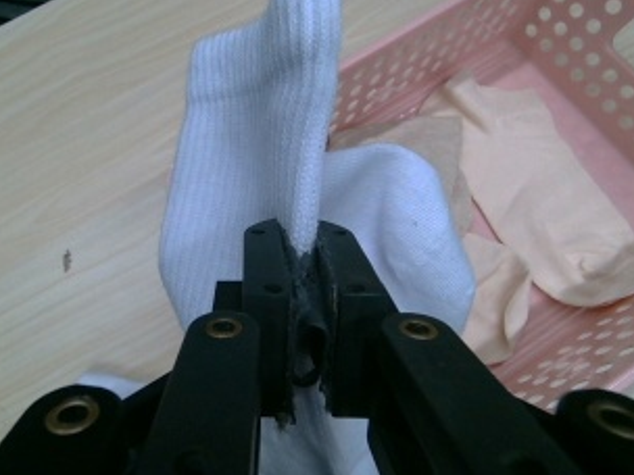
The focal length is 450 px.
Tell me how long the beige sock located at 555,219 is, end to end. Measure in inches. Answer: 7.0
How far do you reckon the beige sock located at 555,219 is from the basket located at 524,34 (inches)? Answer: 5.5
camera to the basket located at 524,34 distance pls
Measure in inches. Answer: 12.9
